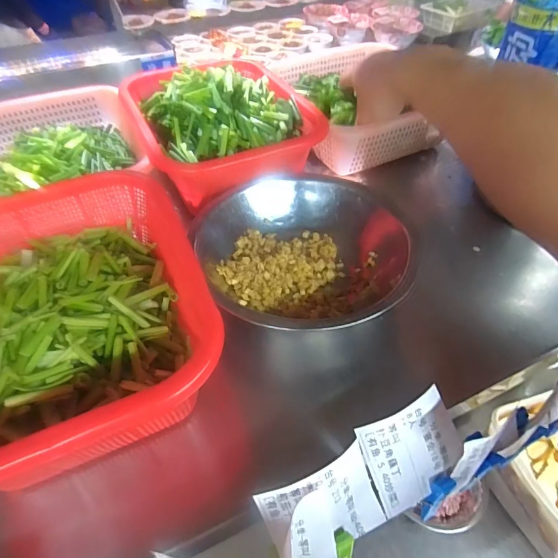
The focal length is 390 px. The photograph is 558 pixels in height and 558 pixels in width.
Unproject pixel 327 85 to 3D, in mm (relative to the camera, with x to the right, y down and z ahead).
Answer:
(64, -259, 519)

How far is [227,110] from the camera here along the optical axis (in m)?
0.391

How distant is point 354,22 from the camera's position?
7.728 ft

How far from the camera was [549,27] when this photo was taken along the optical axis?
1.445ft

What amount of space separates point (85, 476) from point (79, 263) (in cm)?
14.7

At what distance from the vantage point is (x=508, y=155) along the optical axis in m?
0.266

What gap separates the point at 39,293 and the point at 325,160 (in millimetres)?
333

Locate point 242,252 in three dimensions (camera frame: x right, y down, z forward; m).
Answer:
(-0.035, -0.026, 0.364)

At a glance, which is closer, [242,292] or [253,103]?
[242,292]

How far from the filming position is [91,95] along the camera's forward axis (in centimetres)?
46.5

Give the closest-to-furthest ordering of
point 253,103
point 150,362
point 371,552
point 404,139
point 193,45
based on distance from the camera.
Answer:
point 150,362 < point 253,103 < point 404,139 < point 371,552 < point 193,45

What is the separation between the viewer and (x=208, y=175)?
36.8cm

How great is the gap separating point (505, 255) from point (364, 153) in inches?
7.39

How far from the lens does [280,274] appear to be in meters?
0.346

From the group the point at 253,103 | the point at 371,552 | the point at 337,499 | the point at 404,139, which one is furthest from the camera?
the point at 371,552

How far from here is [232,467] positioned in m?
0.291

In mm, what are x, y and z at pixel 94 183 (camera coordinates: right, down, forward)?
(-158, -83, 329)

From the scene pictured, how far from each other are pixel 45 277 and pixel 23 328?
0.046 meters

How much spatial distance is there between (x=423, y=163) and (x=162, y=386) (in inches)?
17.58

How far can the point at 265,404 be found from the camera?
33.0 centimetres

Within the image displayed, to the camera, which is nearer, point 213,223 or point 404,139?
point 213,223

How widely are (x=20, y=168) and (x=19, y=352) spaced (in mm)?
236
